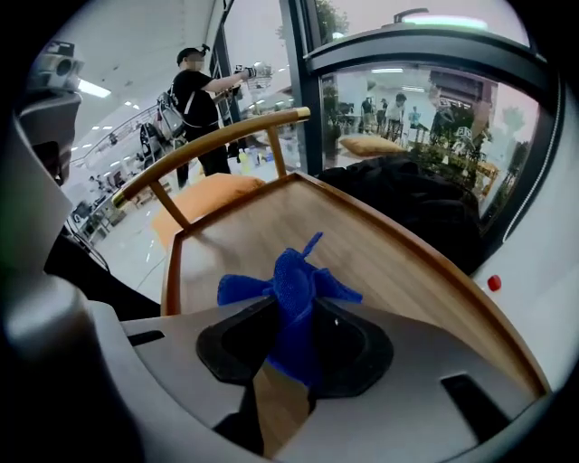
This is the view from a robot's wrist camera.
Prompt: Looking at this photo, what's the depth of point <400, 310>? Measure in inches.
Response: Roughly 3.7 in.

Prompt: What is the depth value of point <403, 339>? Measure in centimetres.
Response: Roughly 3.7 cm.

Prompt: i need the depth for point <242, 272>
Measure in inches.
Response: Roughly 6.0 in.

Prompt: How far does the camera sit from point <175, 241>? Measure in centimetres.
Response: Roughly 20.1 cm.

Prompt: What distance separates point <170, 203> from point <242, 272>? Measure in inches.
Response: Roughly 7.5 in.

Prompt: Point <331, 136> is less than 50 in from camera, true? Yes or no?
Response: Yes.

